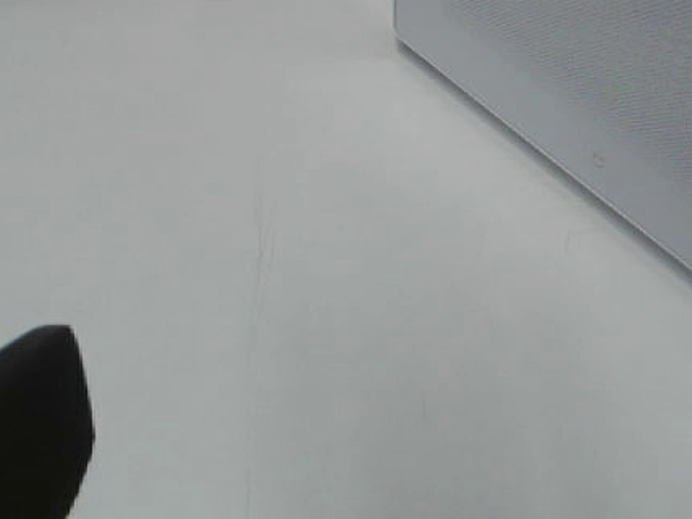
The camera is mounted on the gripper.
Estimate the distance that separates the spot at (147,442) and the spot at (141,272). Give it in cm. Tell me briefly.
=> The spot at (147,442) and the spot at (141,272) sit about 9.6 centimeters from each other.
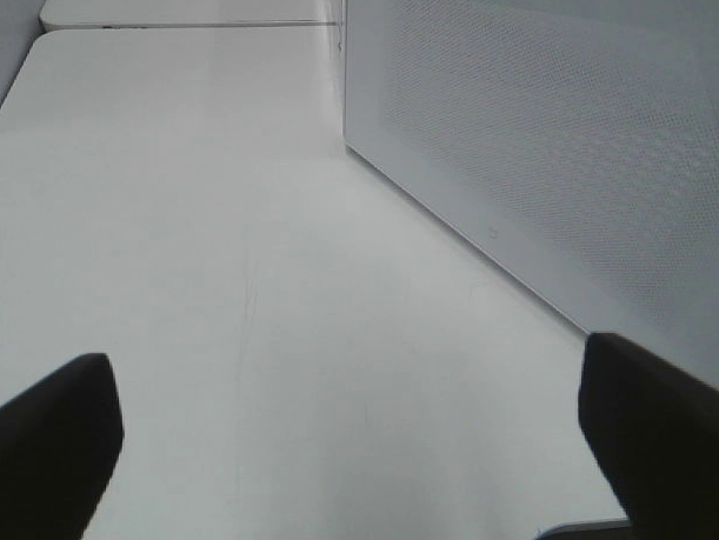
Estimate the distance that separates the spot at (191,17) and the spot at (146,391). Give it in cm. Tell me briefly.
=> The spot at (191,17) and the spot at (146,391) sit about 49.3 centimeters from each other.
